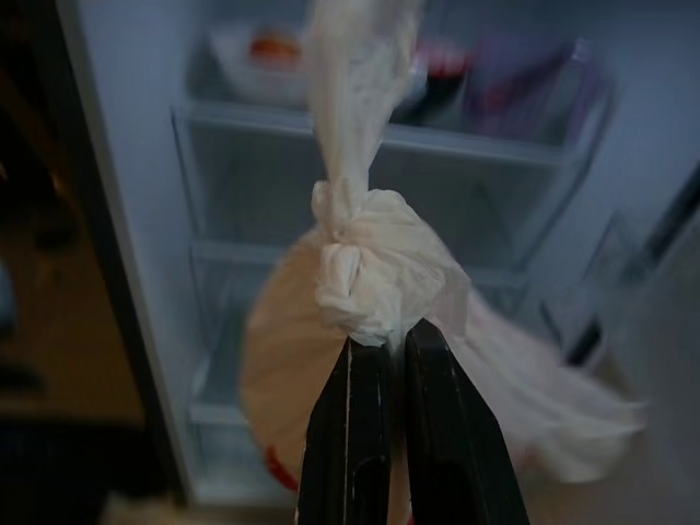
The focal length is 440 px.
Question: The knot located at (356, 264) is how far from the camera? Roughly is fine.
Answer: 9 cm

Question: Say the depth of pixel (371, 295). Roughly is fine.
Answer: 9 cm

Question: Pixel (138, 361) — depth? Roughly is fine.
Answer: 52 cm

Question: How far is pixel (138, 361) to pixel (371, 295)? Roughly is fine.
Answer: 51 cm

